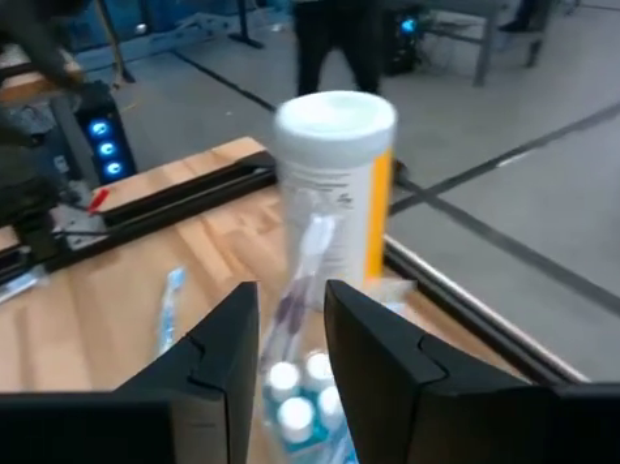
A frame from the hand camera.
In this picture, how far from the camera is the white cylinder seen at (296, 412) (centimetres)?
28.4
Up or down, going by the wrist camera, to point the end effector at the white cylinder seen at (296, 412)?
down
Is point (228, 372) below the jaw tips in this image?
yes
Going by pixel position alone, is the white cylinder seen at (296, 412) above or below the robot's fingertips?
below
